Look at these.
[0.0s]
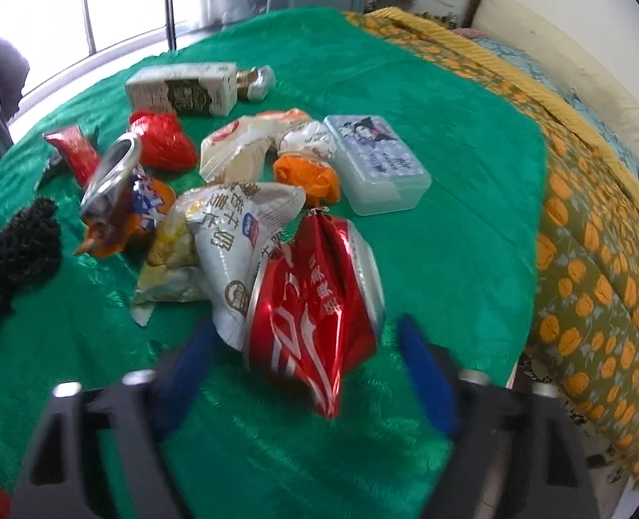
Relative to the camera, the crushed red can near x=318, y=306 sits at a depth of 4 inches.
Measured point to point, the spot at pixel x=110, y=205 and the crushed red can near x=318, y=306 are 4 inches apart.
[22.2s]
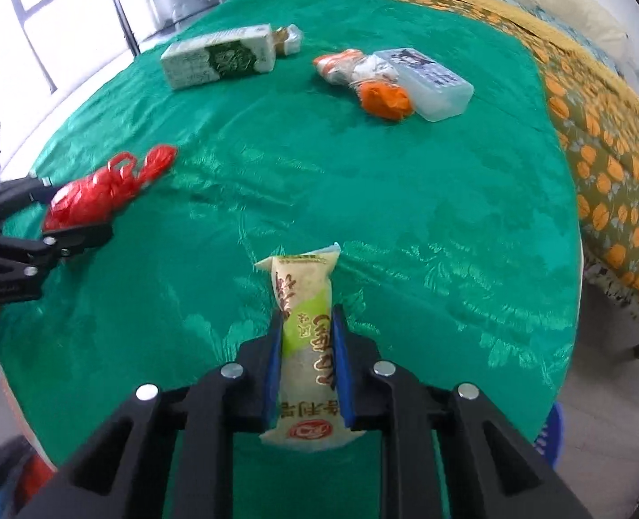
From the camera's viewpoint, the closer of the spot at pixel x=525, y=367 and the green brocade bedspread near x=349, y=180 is the spot at pixel x=525, y=367.
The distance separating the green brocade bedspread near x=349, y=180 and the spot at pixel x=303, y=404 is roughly 5 inches.
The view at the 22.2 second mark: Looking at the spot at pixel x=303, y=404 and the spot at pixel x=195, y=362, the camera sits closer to the spot at pixel x=303, y=404.
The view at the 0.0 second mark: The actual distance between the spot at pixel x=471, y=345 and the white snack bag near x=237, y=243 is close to 6 inches.
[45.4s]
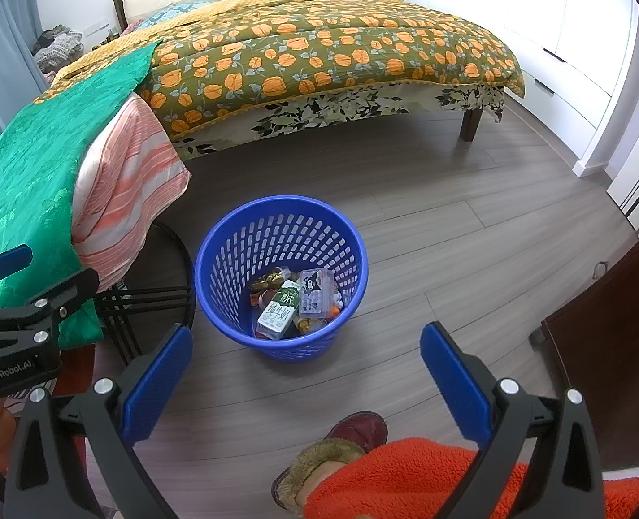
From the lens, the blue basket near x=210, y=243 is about 16 inches away.
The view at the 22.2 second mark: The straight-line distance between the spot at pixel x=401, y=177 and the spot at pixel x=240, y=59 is 8 inches.
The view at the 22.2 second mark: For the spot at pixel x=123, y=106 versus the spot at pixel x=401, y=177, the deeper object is the spot at pixel x=123, y=106.
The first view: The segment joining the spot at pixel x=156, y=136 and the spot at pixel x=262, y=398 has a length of 8 inches.
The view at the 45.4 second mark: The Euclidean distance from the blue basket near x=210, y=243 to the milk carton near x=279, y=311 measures 7 inches.
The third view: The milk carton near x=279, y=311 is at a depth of 19 inches.
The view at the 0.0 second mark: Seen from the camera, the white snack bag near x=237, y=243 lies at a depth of 4 inches.
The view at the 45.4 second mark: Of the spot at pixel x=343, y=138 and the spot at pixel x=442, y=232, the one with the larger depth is the spot at pixel x=343, y=138.
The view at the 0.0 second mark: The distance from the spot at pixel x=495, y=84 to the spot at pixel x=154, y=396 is 33 inches.
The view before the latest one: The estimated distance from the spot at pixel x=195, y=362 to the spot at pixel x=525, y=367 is 7 inches.
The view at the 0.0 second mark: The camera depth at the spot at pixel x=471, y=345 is 6 inches.
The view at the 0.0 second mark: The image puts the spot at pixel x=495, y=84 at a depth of 20 inches.
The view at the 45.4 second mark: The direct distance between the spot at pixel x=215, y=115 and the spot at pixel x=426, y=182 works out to 26 inches.
